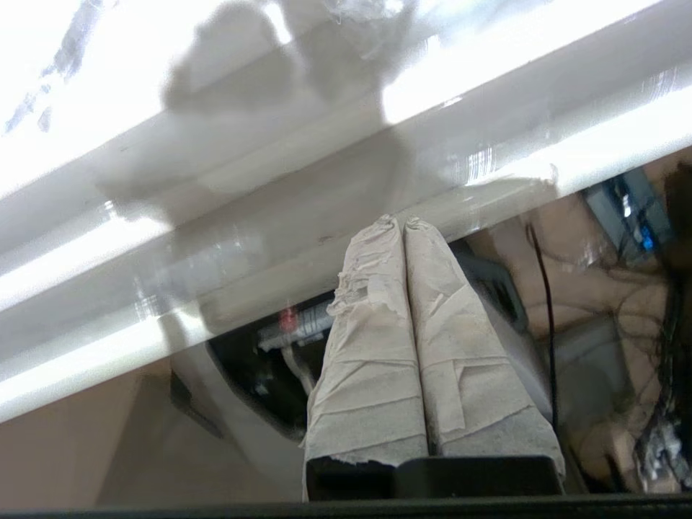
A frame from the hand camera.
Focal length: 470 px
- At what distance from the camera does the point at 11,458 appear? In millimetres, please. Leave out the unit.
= 1055
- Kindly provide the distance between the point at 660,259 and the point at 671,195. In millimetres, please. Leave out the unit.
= 152
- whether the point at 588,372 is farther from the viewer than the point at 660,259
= Yes.
